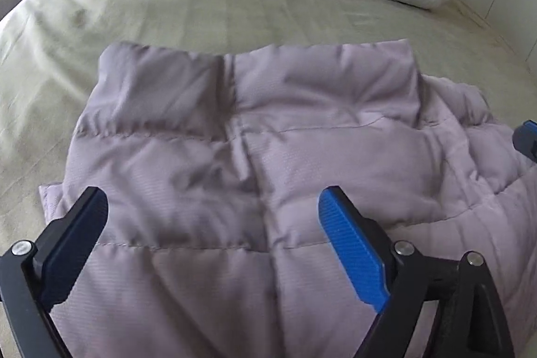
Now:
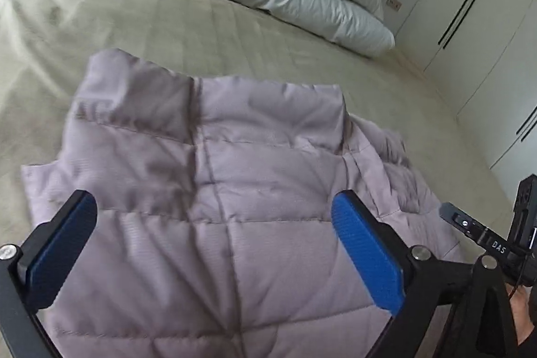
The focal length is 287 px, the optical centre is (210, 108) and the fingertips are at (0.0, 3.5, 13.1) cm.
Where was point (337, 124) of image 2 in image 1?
[410, 88]
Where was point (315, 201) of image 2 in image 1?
[398, 197]
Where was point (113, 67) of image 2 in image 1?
[117, 63]
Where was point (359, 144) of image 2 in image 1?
[439, 114]
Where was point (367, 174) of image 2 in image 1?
[452, 153]
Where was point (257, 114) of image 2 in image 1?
[308, 91]
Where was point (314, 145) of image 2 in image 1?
[387, 117]
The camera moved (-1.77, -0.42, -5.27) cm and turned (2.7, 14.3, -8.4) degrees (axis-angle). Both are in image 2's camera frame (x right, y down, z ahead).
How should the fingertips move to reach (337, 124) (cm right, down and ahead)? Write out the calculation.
Same point in image 1: (410, 88)
Lens distortion: too large to triangulate
Depth ≈ 27.4 cm
Right of the camera ≈ 13.0 cm
Down from the camera ≈ 1.7 cm
Offset = (right, down, depth) − fingertips = (13.0, 1.7, 27.4) − (0.0, 3.5, 13.1) = (13.0, -1.8, 14.3) cm
If I closed now, would that point be between the fingertips? no
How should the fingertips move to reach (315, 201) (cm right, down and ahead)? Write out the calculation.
Same point in image 1: (398, 197)
Lens distortion: too large to triangulate
Depth ≈ 21.7 cm
Right of the camera ≈ 8.7 cm
Down from the camera ≈ 7.7 cm
Offset = (right, down, depth) − fingertips = (8.7, 7.7, 21.7) − (0.0, 3.5, 13.1) = (8.7, 4.2, 8.6) cm
If I closed now, would that point be between the fingertips? no
